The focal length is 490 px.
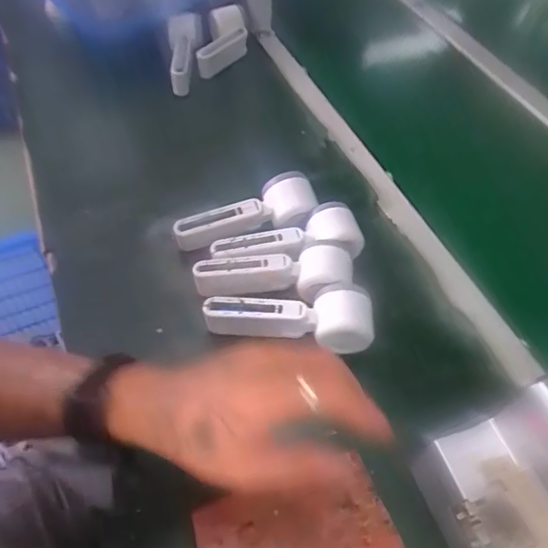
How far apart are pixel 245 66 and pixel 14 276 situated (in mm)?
598

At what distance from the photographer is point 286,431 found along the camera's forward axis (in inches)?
12.06

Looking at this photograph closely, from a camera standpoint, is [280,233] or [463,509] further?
[280,233]

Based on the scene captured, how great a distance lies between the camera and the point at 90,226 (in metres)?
0.584

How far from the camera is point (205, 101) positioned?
2.559ft

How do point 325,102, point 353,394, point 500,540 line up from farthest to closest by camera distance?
1. point 325,102
2. point 500,540
3. point 353,394

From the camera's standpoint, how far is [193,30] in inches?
24.33

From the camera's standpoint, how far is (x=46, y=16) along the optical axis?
762mm

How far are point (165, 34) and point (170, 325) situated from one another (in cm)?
34.0

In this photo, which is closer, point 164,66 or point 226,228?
point 226,228

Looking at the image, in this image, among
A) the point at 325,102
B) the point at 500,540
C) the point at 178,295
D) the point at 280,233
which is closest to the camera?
the point at 500,540

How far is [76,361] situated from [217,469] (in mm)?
133

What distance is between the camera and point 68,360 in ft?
1.185

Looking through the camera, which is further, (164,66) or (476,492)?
(164,66)

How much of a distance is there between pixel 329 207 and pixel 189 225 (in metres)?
0.154

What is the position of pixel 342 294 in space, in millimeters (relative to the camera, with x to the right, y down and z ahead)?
(66, 20, 474)

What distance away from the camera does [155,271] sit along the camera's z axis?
1.922 feet

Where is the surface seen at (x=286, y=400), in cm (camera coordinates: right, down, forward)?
(0.7, 7.7, 30.2)

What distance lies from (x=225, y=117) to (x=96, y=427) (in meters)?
0.619

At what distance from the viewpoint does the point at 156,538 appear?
39.1 cm

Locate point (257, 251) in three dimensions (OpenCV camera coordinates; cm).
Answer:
(-1.8, -2.4, 52.2)

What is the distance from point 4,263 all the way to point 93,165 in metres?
0.306

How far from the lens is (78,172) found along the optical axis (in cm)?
124.2
